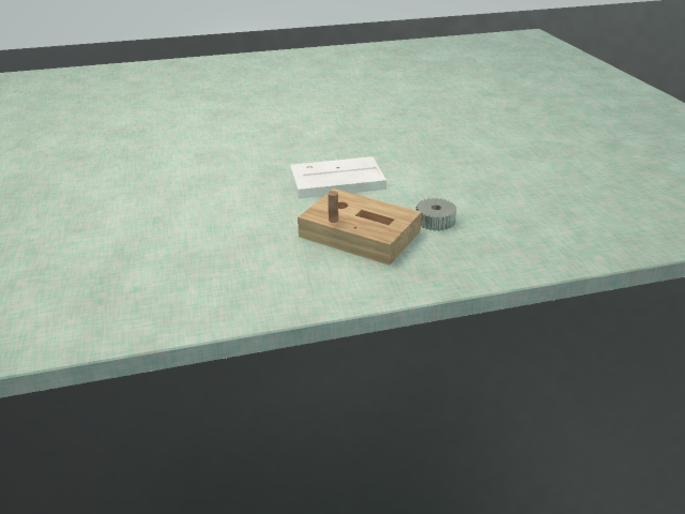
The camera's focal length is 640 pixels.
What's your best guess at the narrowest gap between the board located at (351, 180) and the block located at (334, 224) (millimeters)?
39mm
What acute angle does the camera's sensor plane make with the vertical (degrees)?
34 deg
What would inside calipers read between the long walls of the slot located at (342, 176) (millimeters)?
43mm
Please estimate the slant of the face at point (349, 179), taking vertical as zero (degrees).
87 deg
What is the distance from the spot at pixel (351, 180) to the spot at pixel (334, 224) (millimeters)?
173mm
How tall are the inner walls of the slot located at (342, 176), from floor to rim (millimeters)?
3mm
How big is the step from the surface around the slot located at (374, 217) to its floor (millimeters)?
12mm
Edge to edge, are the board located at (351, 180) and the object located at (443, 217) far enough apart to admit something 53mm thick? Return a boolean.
true
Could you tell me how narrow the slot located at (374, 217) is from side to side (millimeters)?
20mm
